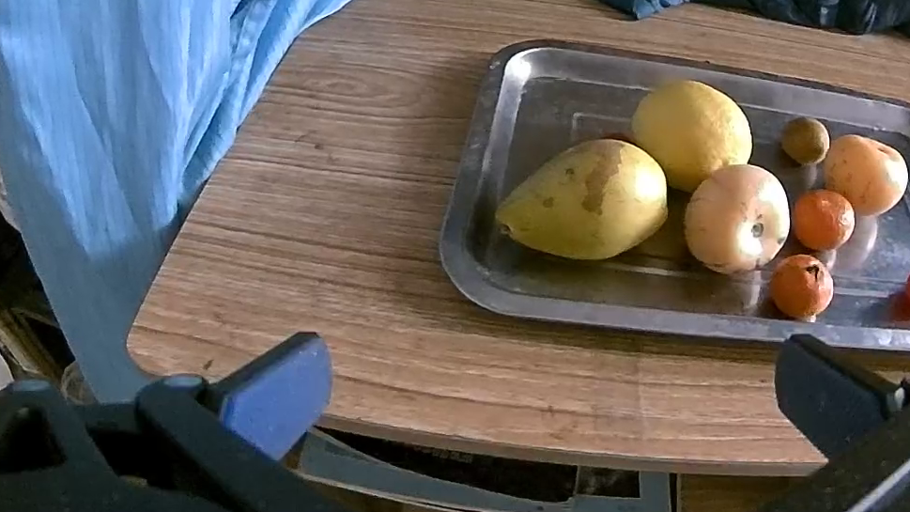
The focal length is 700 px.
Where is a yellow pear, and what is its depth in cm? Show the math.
Pixel: (596, 199)
Endpoints: (529, 247), (654, 159)
Size in pixels = sqrt((654 - 529)^2 + (247 - 159)^2) = 153 px
Real size: about 6.7 cm
Depth = focal length * real size / size in pixels = 700 * 6.7 / 153 = 30.7 cm
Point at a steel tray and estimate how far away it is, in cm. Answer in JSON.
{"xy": [549, 98], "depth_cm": 40.7}
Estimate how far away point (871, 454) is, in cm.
7.3
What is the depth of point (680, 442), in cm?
25.6
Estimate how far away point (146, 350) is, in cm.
25.0
